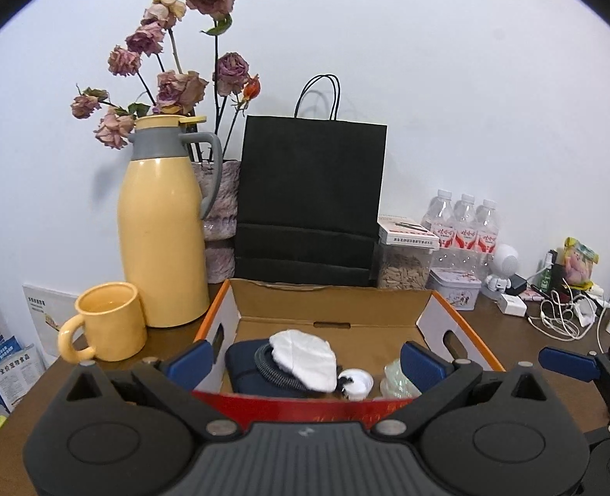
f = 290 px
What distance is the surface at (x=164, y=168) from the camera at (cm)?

35.3cm

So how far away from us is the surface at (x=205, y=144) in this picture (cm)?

50.8cm

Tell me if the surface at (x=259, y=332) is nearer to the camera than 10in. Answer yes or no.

no

